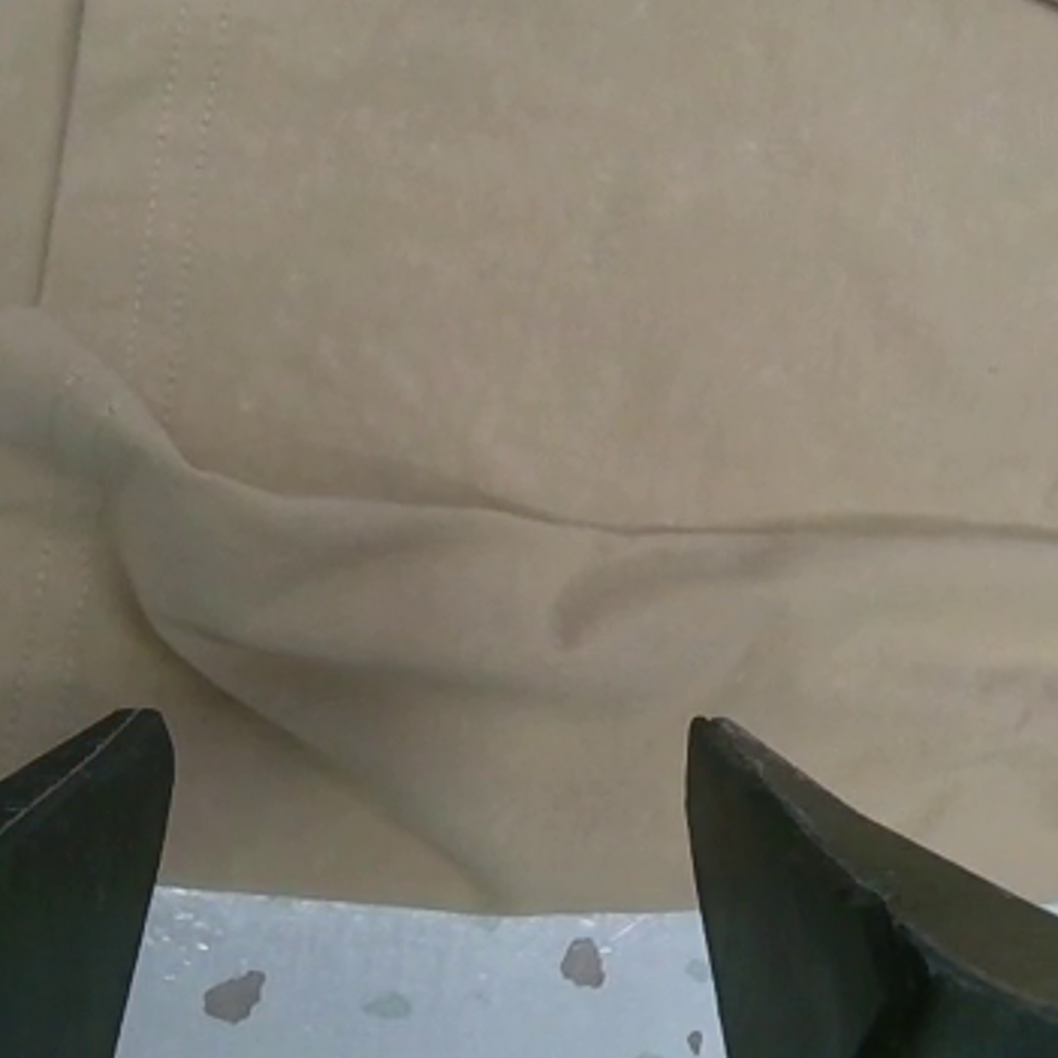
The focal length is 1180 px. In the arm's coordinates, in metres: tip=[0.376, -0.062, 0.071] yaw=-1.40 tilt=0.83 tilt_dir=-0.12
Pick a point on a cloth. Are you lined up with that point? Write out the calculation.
Cloth: at (586, 281)
Where the gripper would land, going straight down: (336, 670)
Error right in the image ≈ 0.046 m
Error up in the image ≈ 0.069 m
Image right, in the arm's axes = (cos(yaw), sin(yaw)) = (cos(-1.40), sin(-1.40)) = (0.170, -0.985)
Image up, in the arm's axes = (-sin(yaw), cos(yaw)) = (0.985, 0.170)
Move = error right * image right + error up * image up = 0.046 * (0.170, -0.985) + 0.069 * (0.985, 0.170) = (0.076, -0.034) m
Target = tip + move = (0.376, -0.062) + (0.076, -0.034) = (0.452, -0.096) m
Length of the move = sqrt(0.076^2 + (-0.034)^2) = 0.083 m
Lined up (within 0.02 m)? 0.083 >= 0.02, so no
